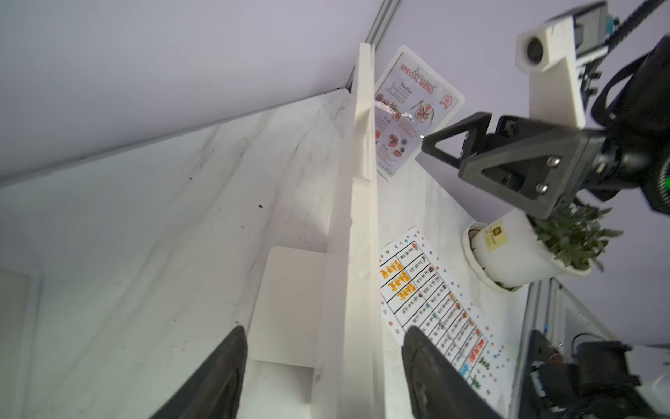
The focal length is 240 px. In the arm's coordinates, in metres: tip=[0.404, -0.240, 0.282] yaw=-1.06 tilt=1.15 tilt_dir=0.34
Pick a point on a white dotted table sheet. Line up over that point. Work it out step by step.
White dotted table sheet: pixel (422, 300)
Where the gripper would land: (330, 339)
Gap right in the picture ≈ 0.288 m
Gap up in the picture ≈ 0.119 m
Picture right, in the arm's axes = (cos(yaw), sin(yaw)) = (cos(-1.06), sin(-1.06)) = (0.489, -0.872)
Picture up, in the arm's axes = (-sin(yaw), cos(yaw)) = (0.872, 0.489)
Move = gap right · picture right + gap up · picture up = 0.288 · (0.489, -0.872) + 0.119 · (0.872, 0.489) = (0.245, -0.193) m
Target = tip + move = (0.404, -0.240) + (0.245, -0.193) = (0.649, -0.433) m
Distance to move = √(0.245² + (-0.193)²) = 0.312 m
Already lined up (within 0.02 m)? 0.312 ≥ 0.02, so no
